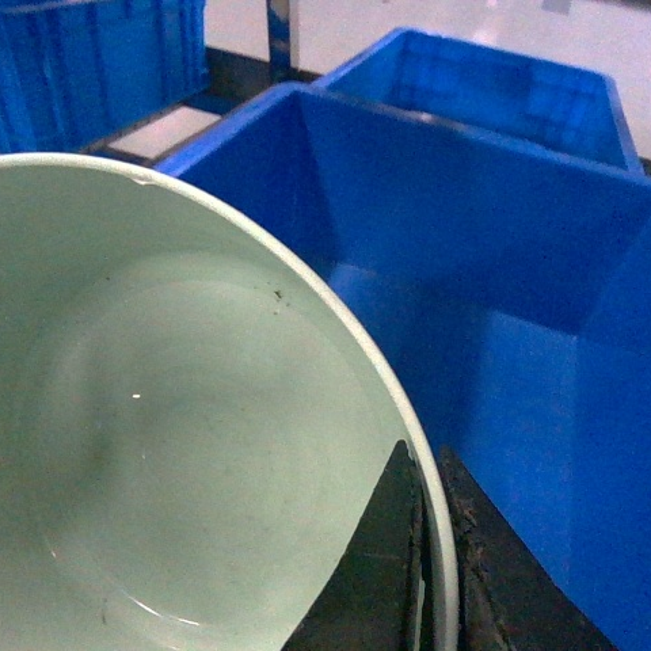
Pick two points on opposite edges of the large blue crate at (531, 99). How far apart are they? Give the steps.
Real size: about 32.7 cm
Edges: (360, 53), (625, 125)
Apparent size = sqrt((625 - 360)^2 + (125 - 53)^2) = 275 px
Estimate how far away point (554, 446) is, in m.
0.443
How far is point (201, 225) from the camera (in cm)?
9.1
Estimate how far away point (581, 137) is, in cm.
80.9
